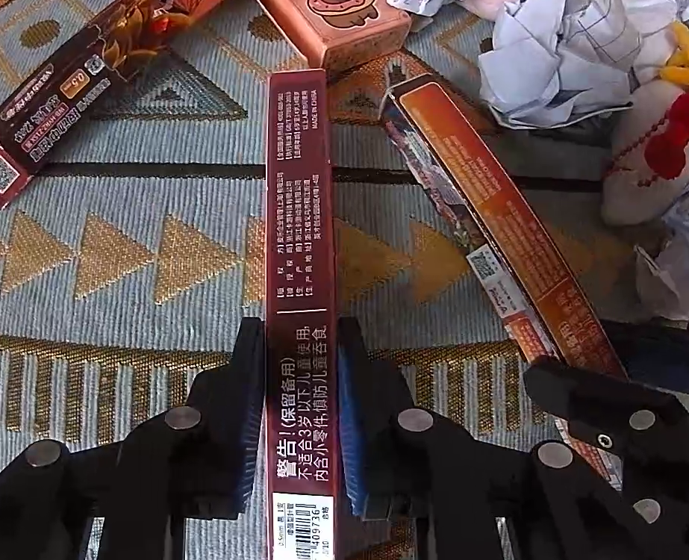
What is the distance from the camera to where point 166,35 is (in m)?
0.127

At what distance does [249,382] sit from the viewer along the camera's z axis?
3.73 inches

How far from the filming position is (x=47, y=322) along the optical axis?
0.120m

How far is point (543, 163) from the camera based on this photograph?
0.550 feet

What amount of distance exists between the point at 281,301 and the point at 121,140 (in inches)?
3.19

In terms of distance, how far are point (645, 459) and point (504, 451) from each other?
0.129 feet

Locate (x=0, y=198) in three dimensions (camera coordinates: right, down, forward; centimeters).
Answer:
(-11.2, -2.3, 11.8)

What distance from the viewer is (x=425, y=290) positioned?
14.6 centimetres

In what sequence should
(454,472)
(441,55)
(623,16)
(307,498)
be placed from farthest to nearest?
(441,55) → (623,16) → (307,498) → (454,472)

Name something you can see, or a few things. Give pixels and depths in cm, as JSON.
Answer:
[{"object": "long dark red cardboard box", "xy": [299, 237], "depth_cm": 12.0}, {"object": "brown animal drawing", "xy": [339, 13], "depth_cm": 14.1}]

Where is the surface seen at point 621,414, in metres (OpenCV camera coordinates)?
(0.072, 0.037, 0.100)

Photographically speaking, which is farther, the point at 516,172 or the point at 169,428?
the point at 516,172

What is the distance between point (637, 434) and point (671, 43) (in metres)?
0.151

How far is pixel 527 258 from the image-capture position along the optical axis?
0.434 ft

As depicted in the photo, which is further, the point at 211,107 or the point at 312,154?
the point at 211,107

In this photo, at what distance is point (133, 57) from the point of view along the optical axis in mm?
124

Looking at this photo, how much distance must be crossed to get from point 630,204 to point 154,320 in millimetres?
171

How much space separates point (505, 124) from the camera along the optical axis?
0.158m
